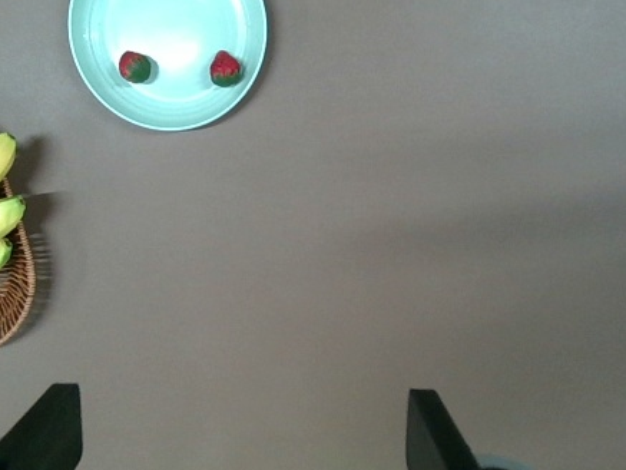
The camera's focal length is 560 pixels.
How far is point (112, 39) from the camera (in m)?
0.564
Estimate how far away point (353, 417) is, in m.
0.652
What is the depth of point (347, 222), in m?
0.607
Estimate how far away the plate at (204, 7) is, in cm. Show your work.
True size: about 19.7 cm
Edge pixels: (69, 26), (267, 26)
Apparent size = 267 - 69 = 198 px
Depth = focal length * true size / apparent size = 560 * 19.7 / 198 = 55.7 cm
